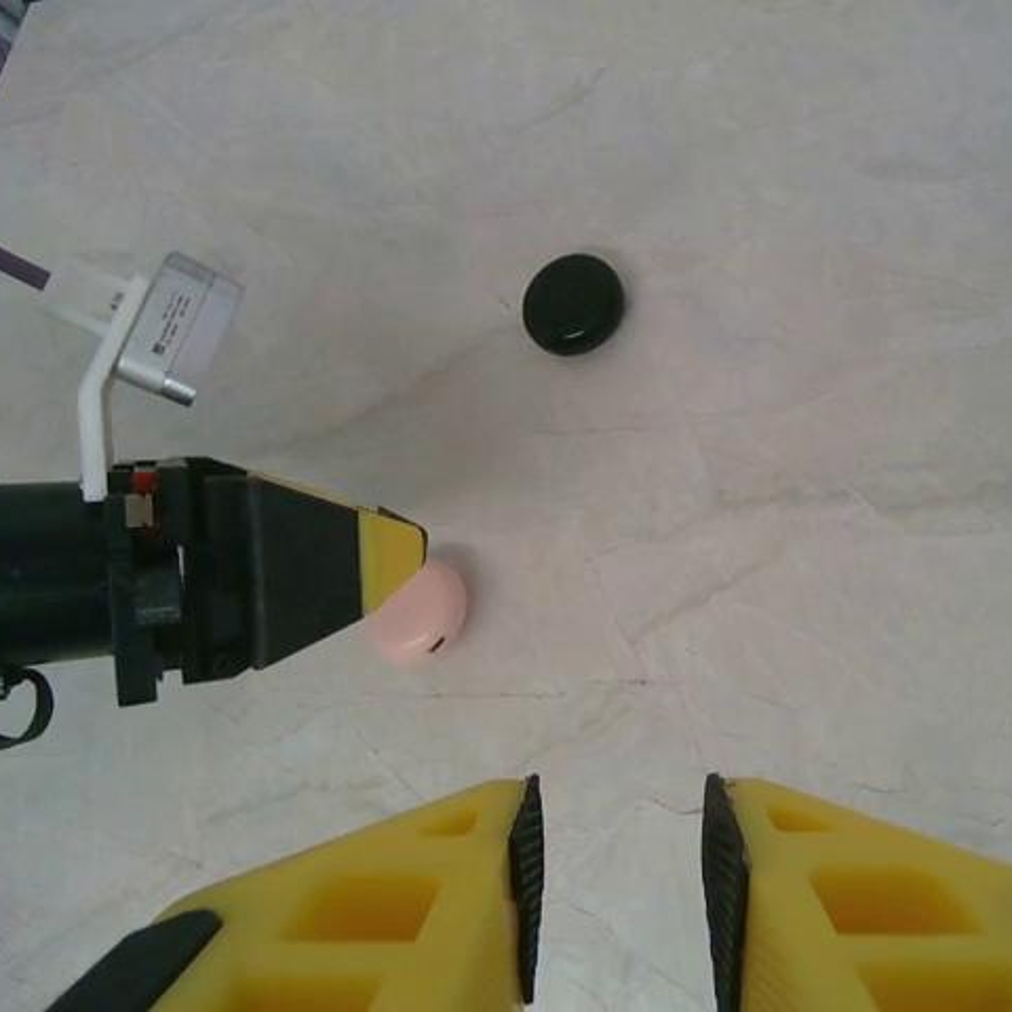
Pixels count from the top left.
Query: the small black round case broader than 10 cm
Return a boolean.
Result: False
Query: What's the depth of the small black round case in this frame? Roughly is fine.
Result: About 38 cm.
